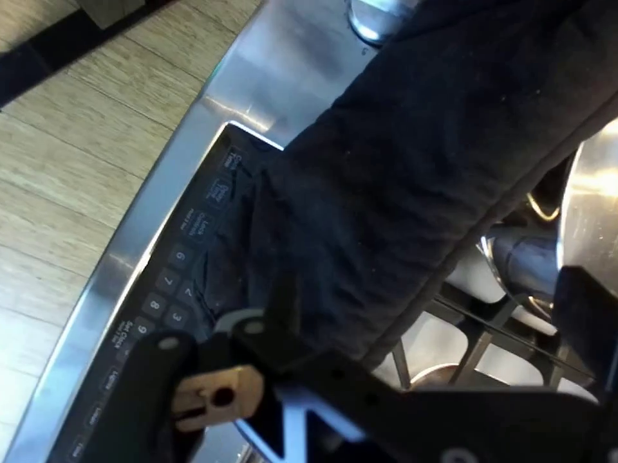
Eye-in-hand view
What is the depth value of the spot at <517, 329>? 14.7 inches or so.
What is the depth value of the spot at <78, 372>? 13.3 inches or so.
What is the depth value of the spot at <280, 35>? 12.4 inches or so.
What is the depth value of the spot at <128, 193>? 47.6 inches or so.
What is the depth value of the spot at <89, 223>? 47.7 inches or so.
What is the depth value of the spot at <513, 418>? 3.4 inches or so.
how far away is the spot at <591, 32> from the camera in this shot Somewhere near 6.8 inches.
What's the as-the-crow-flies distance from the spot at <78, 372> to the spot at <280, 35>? About 10.6 inches.
